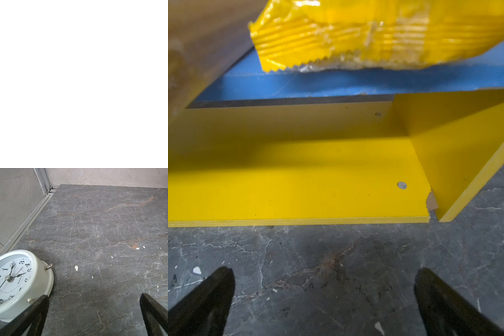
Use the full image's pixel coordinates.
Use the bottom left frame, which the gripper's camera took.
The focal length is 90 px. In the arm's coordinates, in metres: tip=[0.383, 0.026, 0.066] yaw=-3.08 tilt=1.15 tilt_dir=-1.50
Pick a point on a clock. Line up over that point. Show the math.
Clock: pixel (8, 283)
Spot straight below the gripper: (95, 311)
Offset right in the image ≈ -0.115 m
Offset up in the image ≈ 0.026 m
Image right, in the arm's axes = (cos(yaw), sin(yaw)) = (cos(-3.08), sin(-3.08)) = (-0.998, -0.062)
Image up, in the arm's axes = (-sin(yaw), cos(yaw)) = (0.062, -0.998)
Move = offset right × image right + offset up × image up = -0.115 × (-0.998, -0.062) + 0.026 × (0.062, -0.998) = (0.116, -0.019) m
Goal = tip + move = (0.383, 0.026) + (0.116, -0.019) = (0.499, 0.007) m
Length of the move = √(0.116² + (-0.019)²) = 0.118 m
Lined up before the move (within 0.02 m)? 0.118 ≥ 0.02, so no
